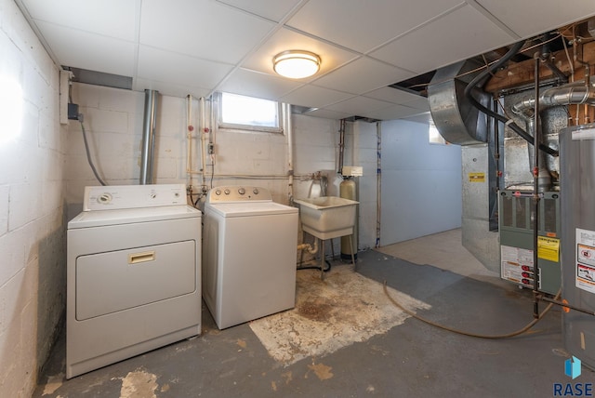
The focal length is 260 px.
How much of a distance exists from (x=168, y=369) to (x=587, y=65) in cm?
359

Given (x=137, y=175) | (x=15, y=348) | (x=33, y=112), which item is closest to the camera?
(x=15, y=348)

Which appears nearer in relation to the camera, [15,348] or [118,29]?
[15,348]

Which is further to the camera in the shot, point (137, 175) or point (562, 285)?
point (137, 175)

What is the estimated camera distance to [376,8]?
1.33m

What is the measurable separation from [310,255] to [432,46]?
267 centimetres

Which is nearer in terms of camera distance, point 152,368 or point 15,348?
point 15,348

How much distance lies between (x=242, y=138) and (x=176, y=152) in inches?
29.0

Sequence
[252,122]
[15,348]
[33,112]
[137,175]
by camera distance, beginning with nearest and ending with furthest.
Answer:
[15,348] < [33,112] < [137,175] < [252,122]

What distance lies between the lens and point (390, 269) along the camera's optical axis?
337 cm

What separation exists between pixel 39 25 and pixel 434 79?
2917 millimetres

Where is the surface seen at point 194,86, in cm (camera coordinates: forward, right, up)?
(241, -95, 104)

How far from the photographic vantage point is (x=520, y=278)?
8.04 feet

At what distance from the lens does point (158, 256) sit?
1.80 meters

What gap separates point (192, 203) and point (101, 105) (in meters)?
1.18

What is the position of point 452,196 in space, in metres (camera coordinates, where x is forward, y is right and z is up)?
(5.72, 3.41, 0.05)

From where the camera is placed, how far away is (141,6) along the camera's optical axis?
129cm

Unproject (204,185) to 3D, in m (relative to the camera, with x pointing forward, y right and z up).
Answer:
(2.81, -1.00, 0.15)

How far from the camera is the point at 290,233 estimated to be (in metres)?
2.28

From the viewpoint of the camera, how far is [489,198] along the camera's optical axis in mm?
2812

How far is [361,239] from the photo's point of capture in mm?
4109

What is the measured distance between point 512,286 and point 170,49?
3.89 metres

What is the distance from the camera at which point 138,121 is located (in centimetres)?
250
